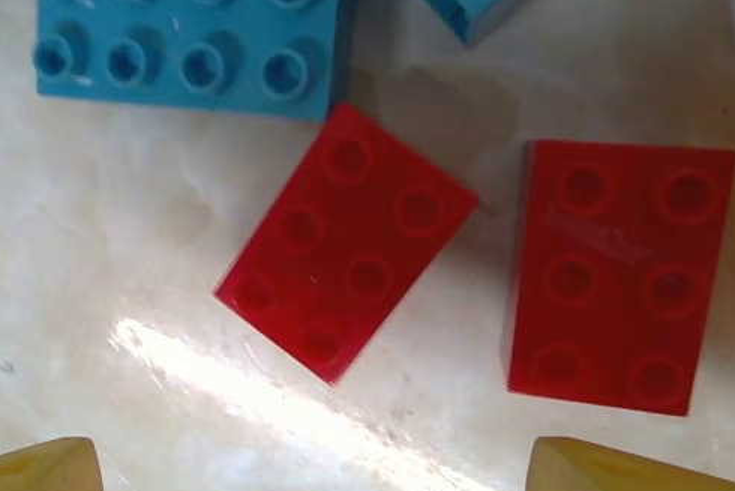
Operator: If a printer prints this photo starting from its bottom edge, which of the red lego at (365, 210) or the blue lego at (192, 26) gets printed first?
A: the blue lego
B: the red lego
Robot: B
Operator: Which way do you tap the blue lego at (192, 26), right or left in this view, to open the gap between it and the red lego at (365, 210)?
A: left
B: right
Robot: A
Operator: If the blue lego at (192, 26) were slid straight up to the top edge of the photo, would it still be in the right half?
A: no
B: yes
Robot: A
